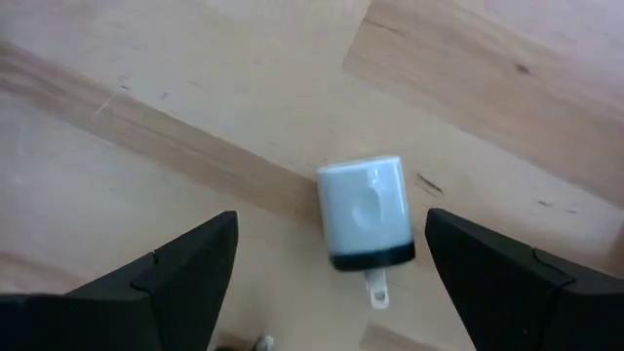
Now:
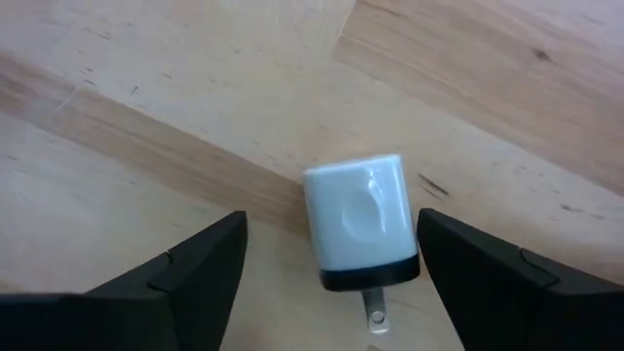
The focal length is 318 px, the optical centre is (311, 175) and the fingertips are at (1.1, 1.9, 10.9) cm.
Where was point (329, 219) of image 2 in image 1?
[339, 211]
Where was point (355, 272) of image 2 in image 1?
[358, 255]
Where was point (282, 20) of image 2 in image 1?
[297, 35]
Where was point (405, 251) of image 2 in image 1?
[401, 237]
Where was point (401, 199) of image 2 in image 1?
[401, 195]
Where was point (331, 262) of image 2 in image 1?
[338, 247]
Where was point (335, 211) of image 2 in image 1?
[344, 204]
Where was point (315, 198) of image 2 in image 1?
[327, 193]
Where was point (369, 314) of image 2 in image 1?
[371, 291]
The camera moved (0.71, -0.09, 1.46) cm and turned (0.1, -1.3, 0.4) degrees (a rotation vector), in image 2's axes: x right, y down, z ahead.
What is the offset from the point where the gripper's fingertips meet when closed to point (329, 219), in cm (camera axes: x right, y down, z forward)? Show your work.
In image 1: (339, 211)
Lens distortion: small
Corrected for the turn = (339, 211) rotated by (-0.1, 1.3, -0.4) degrees = (347, 211)
Parallax in x = 347 - 329 = 18 px
Pixels from centre = 347 - 311 = 36 px
Depth = (focal length * move right - pixels from centre * move ahead) / parallax = (318 * 0.71 - 36 * 1.46) / 18 = (225.78 - 52.56) / 18 = 173.22 / 18 = 9.6 cm
Right of the camera = (x - centre x) * depth / focal length = (329 - 311) * 9.6 / 318 = 0.5 cm
Down from the camera = (y - centre y) * depth / focal length = (219 - 175) * 9.6 / 318 = 1.3 cm
Offset = (right, down, depth) - fingertips = (0.5, 1.3, 9.6) - (1.1, 1.9, 10.9) = (-0.6, -0.6, -1.3) cm
If I closed now, would that point be between the fingertips? yes
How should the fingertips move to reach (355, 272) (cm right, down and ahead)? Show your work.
In image 1: (358, 255)
Lens distortion: small
Corrected for the turn = (358, 255) rotated by (-0.1, 1.3, -0.4) degrees = (366, 256)
Parallax in y = 256 - 272 = -16 px
Pixels from centre = 256 - 175 = 81 px
Depth = (focal length * move down - pixels from centre * move ahead) / parallax = (318 * (-0.09) - 81 * 1.46) / (-16) = (-28.62 - 118.26) / (-16) = -146.88 / (-16) = 9.2 cm
Right of the camera = (x - centre x) * depth / focal length = (355 - 311) * 9.2 / 318 = 1.3 cm
Down from the camera = (y - centre y) * depth / focal length = (272 - 175) * 9.2 / 318 = 2.8 cm
Offset = (right, down, depth) - fingertips = (1.3, 2.8, 9.2) - (1.1, 1.9, 10.9) = (0.2, 0.9, -1.7) cm
If I closed now, would that point be between the fingertips? yes
